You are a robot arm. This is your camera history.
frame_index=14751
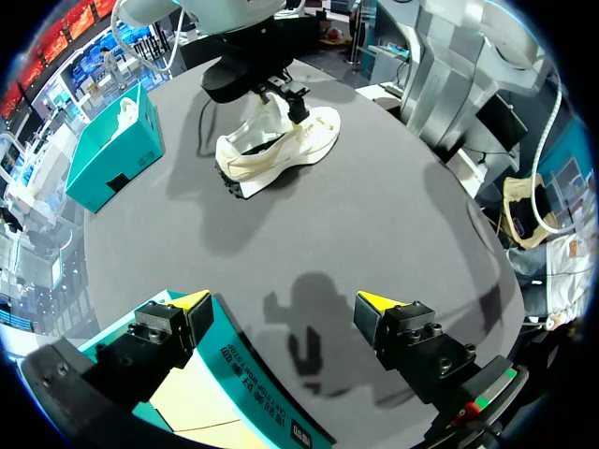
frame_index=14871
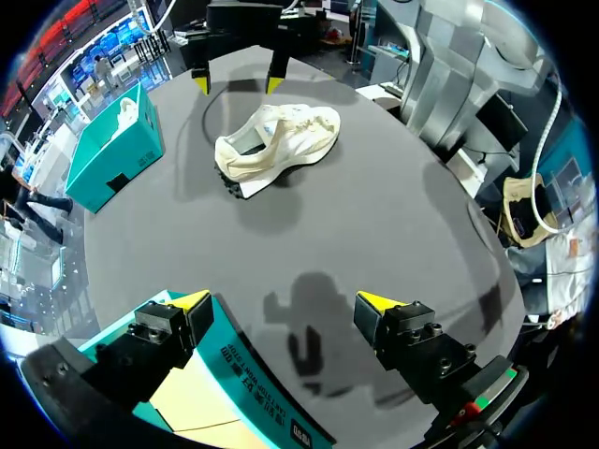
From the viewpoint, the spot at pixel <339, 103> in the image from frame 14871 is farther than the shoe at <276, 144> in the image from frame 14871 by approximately seventeen centimetres.
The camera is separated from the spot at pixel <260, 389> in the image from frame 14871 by nineteen centimetres.
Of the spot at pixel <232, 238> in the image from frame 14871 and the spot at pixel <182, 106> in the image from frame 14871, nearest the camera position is the spot at pixel <232, 238> in the image from frame 14871.
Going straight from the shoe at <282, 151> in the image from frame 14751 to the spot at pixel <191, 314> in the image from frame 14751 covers thirty centimetres.
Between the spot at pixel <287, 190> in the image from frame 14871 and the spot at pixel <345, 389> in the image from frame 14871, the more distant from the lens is the spot at pixel <287, 190> in the image from frame 14871.
